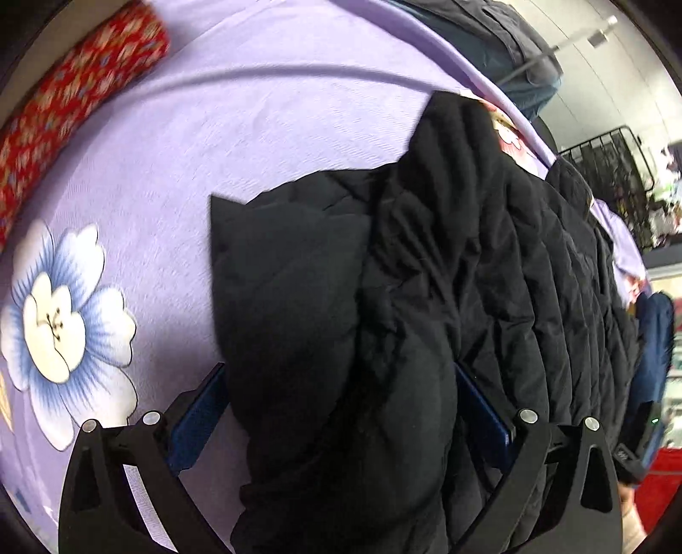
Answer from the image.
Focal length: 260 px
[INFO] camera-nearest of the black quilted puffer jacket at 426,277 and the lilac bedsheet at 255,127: the black quilted puffer jacket
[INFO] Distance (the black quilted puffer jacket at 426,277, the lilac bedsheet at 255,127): 122 mm
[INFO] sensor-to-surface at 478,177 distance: 89 mm
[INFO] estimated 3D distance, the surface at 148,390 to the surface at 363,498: 106 mm
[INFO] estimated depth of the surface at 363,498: 64 mm
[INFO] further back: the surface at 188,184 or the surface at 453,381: the surface at 188,184
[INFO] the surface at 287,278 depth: 93 mm
